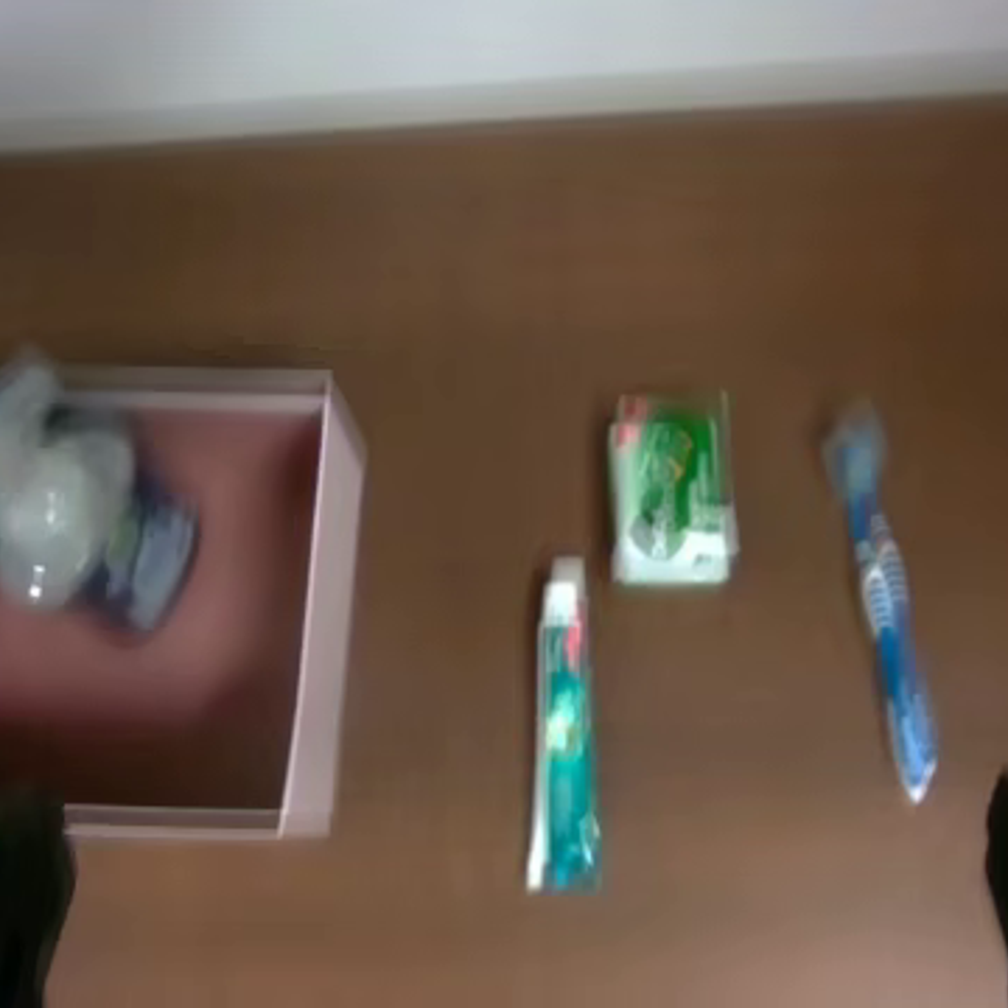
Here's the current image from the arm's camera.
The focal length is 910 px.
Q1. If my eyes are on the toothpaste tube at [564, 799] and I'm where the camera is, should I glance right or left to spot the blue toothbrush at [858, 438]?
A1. Right

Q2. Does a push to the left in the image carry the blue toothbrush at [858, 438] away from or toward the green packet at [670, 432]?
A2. Toward

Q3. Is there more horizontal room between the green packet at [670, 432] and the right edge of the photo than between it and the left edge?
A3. No

